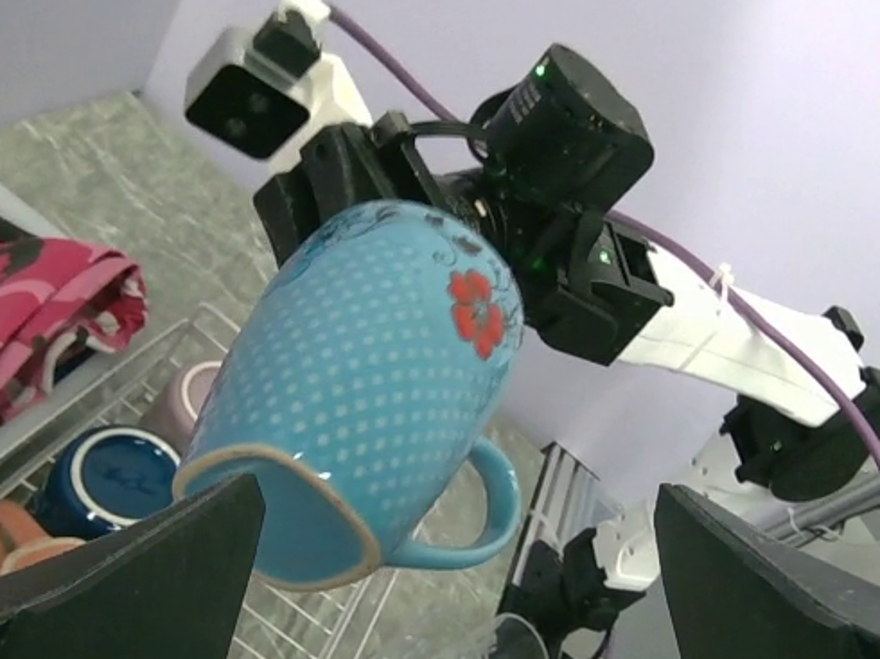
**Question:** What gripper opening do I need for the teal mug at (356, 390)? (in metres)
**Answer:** 0.080 m

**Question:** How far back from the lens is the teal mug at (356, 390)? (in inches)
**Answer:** 6.6 in

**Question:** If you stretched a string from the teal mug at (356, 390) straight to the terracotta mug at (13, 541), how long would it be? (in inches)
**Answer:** 13.0 in

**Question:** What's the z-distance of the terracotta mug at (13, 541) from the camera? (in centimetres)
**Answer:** 38.9 cm

